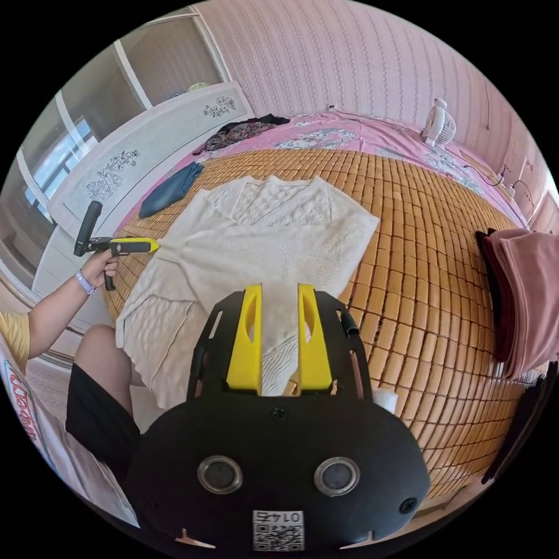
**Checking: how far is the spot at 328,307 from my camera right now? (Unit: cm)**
9.3cm

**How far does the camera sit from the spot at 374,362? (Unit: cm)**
17.6cm

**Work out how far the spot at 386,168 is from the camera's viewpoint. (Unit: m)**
0.351m

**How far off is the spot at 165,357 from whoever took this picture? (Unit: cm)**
22.7cm

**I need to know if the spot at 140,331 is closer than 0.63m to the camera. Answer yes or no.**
Yes

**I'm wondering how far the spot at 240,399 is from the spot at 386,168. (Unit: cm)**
59.4cm

